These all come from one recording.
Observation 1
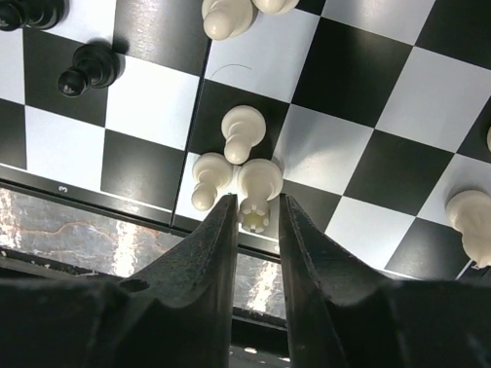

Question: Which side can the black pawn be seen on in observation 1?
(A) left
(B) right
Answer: A

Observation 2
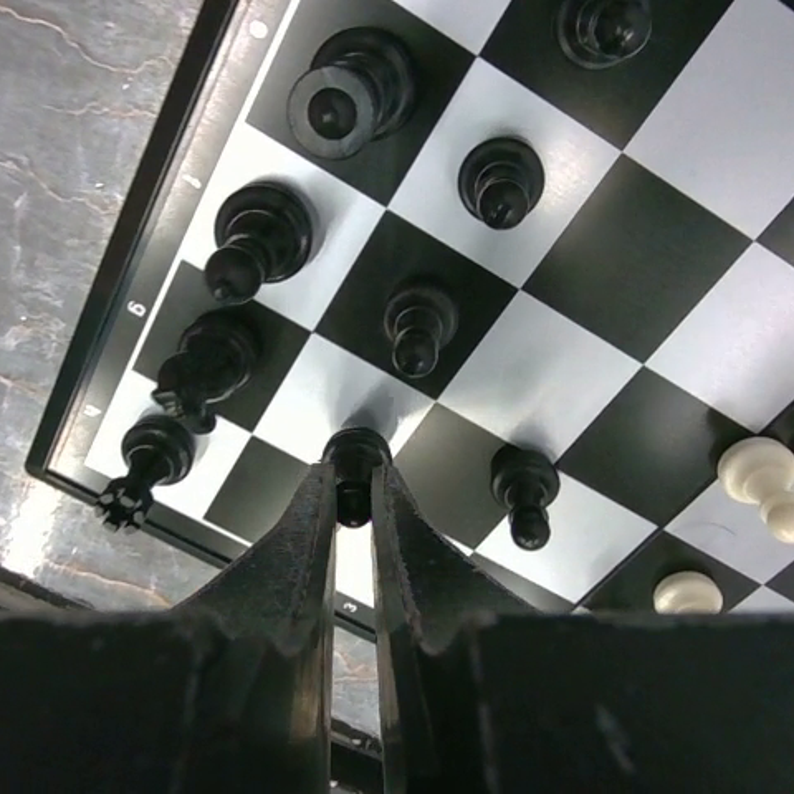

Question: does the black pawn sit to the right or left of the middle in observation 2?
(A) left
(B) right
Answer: B

